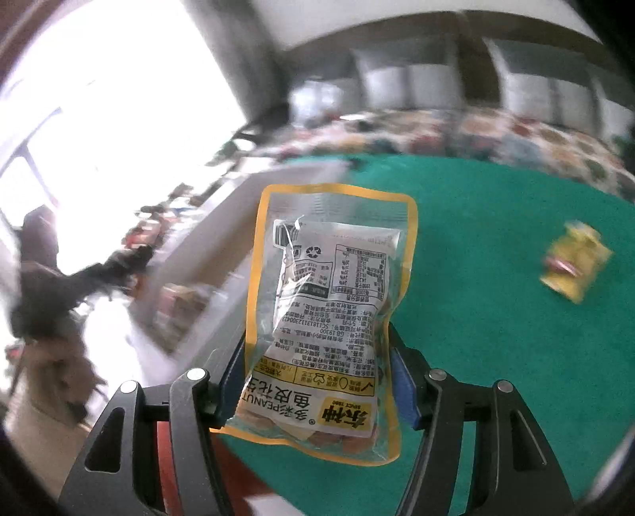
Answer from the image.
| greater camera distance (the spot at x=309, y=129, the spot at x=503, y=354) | The spot at x=309, y=129. |
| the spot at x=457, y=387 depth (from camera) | 6.3 cm. |
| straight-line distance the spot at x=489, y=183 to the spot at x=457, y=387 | 50.1 cm. |
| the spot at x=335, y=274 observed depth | 10.5 cm. |
